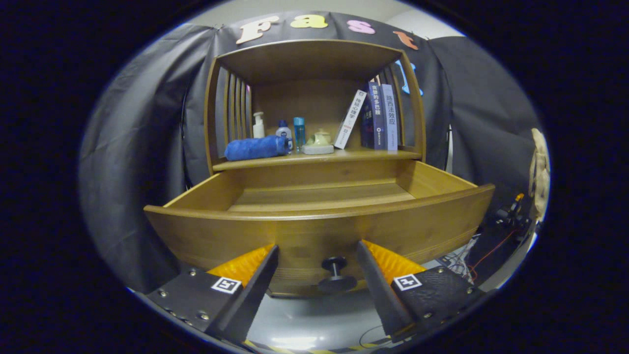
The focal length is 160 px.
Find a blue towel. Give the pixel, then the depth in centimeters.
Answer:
(255, 147), 36.8 centimeters

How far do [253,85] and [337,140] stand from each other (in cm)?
47.7

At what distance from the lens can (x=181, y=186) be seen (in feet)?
1.786

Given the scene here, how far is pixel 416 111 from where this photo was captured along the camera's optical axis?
12.68 inches

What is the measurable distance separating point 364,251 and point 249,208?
324mm

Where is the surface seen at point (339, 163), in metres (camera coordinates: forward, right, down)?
(0.445, 0.059, -0.064)

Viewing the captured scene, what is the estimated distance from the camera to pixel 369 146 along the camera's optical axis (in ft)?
1.725

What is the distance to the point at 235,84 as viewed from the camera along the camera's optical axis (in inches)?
14.74

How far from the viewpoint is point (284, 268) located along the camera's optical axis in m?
0.146

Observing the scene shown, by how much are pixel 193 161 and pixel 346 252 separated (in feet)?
2.570

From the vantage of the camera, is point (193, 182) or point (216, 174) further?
point (193, 182)

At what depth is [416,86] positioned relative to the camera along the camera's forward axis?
0.948ft

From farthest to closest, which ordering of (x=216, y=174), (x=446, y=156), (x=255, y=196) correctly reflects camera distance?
(x=446, y=156)
(x=255, y=196)
(x=216, y=174)

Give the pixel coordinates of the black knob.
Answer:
(335, 276)

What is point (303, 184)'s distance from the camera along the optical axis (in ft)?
1.535

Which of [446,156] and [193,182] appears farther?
[446,156]

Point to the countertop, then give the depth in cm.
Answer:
[344,156], 33.9 cm

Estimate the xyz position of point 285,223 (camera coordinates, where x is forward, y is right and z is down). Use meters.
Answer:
(0.125, -0.026, 0.037)

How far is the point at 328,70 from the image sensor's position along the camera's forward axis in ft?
1.528

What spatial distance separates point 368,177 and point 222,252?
42.8 centimetres
